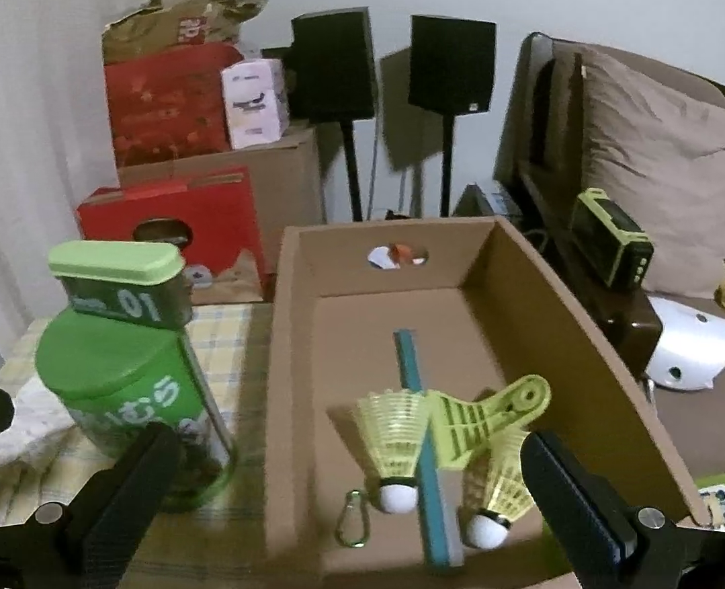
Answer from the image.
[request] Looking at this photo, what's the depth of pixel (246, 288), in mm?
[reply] 742 millimeters
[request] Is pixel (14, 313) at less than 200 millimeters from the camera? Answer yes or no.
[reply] no
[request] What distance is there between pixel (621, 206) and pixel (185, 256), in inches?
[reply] 34.0 inches
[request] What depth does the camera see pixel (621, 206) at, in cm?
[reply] 72.5 centimeters
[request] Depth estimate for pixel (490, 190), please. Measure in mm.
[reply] 1025 millimeters
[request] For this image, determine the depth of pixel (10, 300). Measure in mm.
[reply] 407 millimeters
